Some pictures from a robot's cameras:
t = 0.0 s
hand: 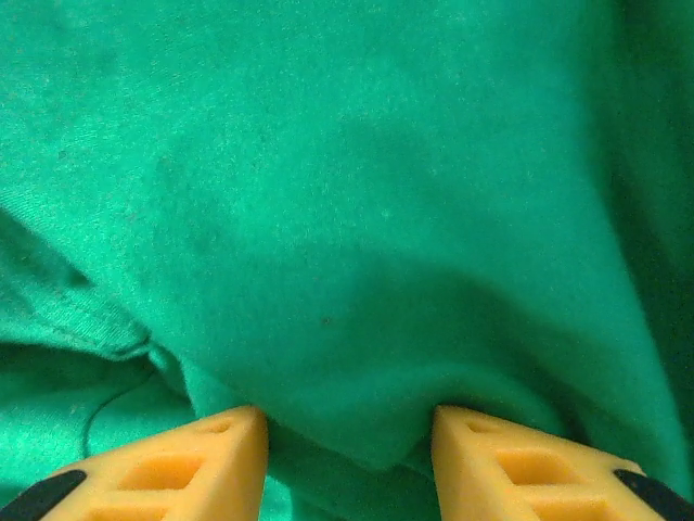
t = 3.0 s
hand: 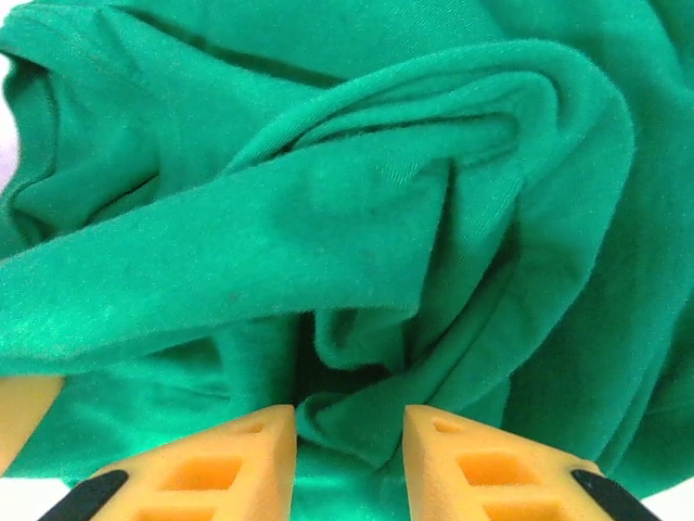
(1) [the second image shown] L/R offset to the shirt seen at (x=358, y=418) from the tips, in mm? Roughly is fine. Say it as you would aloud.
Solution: Right: two millimetres
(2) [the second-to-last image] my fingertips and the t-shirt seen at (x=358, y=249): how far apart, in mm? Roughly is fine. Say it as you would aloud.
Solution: Forty-two millimetres
